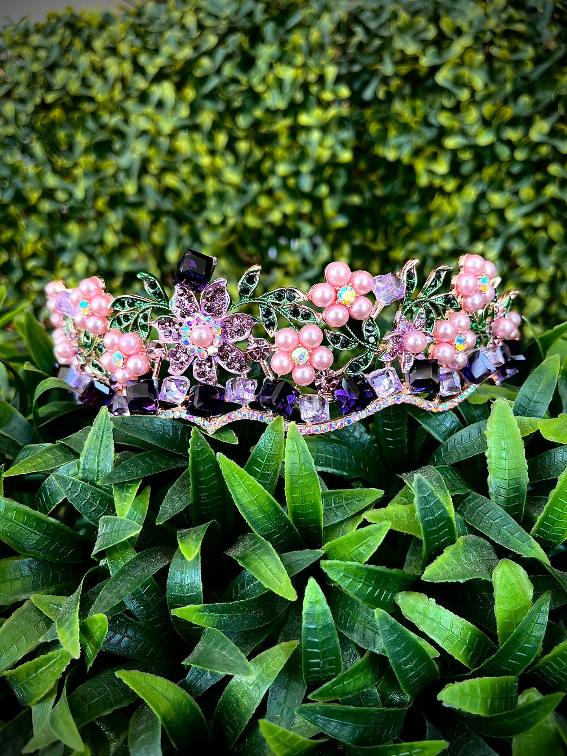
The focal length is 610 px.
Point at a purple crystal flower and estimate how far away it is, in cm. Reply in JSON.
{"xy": [204, 332], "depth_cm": 20.7}
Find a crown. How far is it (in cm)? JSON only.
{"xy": [295, 348], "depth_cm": 21.0}
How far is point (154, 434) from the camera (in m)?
0.200
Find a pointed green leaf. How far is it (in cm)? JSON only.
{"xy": [318, 638], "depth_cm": 14.9}
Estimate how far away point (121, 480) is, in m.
0.182
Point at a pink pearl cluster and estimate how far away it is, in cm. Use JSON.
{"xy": [342, 295], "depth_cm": 20.6}
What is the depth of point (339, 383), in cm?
21.8
